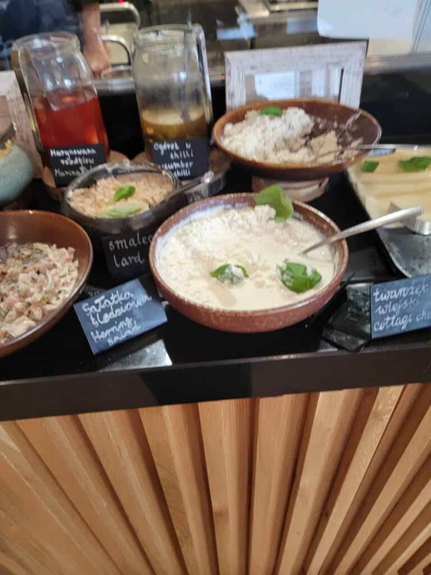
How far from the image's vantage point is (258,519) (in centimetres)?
117

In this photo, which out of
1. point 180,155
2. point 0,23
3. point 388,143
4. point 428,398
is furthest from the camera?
point 0,23

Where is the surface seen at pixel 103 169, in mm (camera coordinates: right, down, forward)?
(-245, -258, 983)

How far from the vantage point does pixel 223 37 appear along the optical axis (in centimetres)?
205

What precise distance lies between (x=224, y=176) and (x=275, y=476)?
27.9 inches

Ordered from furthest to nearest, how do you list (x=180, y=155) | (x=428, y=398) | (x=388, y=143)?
(x=388, y=143), (x=180, y=155), (x=428, y=398)

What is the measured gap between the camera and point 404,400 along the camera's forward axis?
0.89 meters

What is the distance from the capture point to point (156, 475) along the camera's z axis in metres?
1.04

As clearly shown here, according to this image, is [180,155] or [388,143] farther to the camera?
[388,143]

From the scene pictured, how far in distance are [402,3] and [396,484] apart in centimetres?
116

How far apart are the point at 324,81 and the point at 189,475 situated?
1003 millimetres

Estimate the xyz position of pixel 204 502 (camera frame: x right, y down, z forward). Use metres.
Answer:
(-0.03, 0.55, 1.15)

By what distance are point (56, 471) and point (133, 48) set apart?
0.95m

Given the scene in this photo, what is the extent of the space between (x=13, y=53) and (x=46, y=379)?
75 centimetres

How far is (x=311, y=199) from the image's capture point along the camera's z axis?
106cm

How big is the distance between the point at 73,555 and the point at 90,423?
61 centimetres

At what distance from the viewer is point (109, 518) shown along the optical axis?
111 cm

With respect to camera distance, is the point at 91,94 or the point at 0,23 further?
the point at 0,23

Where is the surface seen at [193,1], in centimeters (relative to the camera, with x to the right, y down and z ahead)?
(-10, -130, 204)

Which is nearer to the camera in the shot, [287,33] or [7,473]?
[7,473]

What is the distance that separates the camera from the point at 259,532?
123 cm

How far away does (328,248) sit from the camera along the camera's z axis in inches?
31.4

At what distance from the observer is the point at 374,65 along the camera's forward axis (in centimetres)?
115
